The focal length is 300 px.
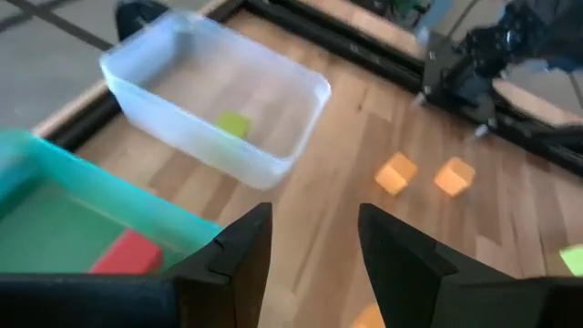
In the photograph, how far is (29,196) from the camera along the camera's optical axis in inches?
9.05

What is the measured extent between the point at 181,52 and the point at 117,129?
11.8 centimetres

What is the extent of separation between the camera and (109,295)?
0.04 metres

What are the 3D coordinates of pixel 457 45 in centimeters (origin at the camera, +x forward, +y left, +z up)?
(50.0, -28.1, 20.8)

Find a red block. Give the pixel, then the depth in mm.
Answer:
(127, 252), 203 mm

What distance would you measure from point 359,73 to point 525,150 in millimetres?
291

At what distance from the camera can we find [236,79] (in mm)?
364

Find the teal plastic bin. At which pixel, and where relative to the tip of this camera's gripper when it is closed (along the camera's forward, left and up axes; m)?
(82, 197), offset (0.130, 0.183, -0.006)

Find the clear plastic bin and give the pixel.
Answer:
(272,115)

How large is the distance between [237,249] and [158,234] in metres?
0.20

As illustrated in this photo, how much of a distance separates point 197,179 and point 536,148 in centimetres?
50.3

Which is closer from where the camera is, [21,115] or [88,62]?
[21,115]

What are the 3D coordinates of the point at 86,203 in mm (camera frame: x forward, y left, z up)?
(240, 170, -30)

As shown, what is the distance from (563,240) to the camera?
1.226 feet

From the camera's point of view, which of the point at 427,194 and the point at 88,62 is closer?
the point at 427,194

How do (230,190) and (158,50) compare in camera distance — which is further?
(158,50)

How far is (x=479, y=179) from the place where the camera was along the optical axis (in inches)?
15.53

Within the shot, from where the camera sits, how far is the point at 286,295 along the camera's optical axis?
0.25 meters

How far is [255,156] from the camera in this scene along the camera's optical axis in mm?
248

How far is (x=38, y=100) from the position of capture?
1.26 m
